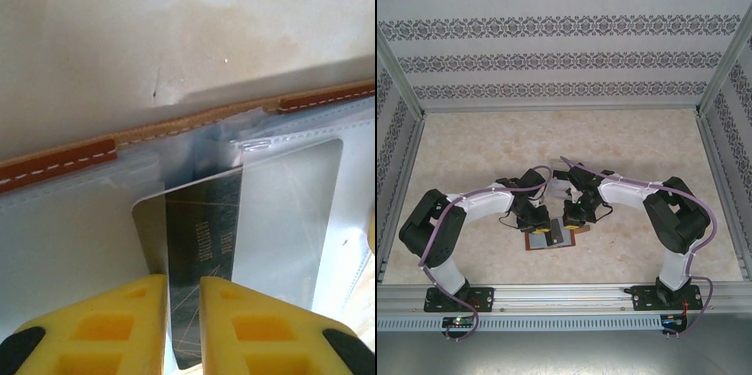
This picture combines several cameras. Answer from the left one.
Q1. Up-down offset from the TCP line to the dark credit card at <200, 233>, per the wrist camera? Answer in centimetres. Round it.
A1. Up 2 centimeters.

